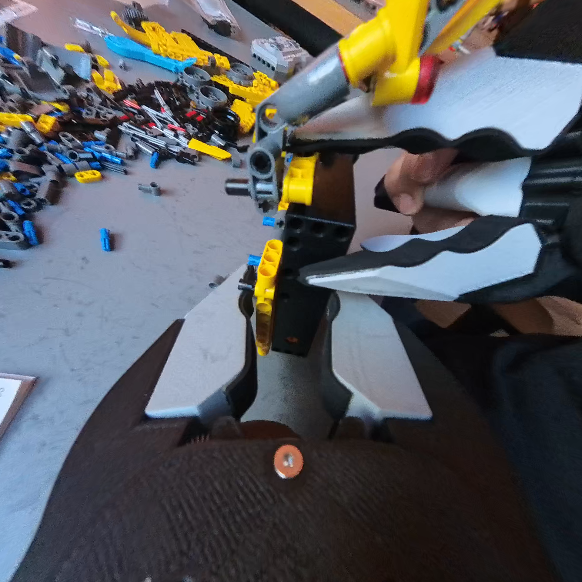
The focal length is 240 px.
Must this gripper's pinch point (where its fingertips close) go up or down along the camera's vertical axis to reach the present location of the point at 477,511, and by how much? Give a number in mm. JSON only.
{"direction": "down", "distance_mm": 55}

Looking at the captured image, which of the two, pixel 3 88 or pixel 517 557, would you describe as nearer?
pixel 517 557

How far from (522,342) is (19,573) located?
306 millimetres

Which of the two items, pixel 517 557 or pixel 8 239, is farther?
pixel 8 239

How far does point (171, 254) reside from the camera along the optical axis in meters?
0.180

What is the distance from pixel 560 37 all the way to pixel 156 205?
0.227 meters

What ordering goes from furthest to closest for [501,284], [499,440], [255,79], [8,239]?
[255,79]
[499,440]
[8,239]
[501,284]

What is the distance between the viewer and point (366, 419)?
6.4cm

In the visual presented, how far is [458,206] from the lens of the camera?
0.407 ft

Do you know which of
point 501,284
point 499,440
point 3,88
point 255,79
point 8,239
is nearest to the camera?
point 501,284

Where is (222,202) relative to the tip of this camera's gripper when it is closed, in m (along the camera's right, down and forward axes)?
(-0.062, -0.065, 0.070)

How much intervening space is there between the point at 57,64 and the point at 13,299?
226mm

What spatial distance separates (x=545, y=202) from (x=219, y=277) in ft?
0.598

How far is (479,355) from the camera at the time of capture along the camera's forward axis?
226mm

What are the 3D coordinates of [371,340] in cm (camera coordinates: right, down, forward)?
(2.8, 1.7, 8.4)

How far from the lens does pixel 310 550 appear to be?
0.039 metres

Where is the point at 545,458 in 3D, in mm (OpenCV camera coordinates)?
(154, 101, 148)

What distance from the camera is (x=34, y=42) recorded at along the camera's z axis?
0.215m

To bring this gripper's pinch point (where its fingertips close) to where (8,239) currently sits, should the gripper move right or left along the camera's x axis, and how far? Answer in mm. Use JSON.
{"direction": "left", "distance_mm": 165}

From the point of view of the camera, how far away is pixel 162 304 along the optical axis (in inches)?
6.32

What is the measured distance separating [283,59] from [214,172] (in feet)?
0.811

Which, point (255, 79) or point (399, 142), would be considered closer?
point (399, 142)

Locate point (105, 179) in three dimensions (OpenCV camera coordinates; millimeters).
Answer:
(-146, -87, 192)

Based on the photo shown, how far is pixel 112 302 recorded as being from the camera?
0.494 ft

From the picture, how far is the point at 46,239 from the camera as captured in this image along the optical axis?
0.156 metres

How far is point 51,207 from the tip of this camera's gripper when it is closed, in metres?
0.170
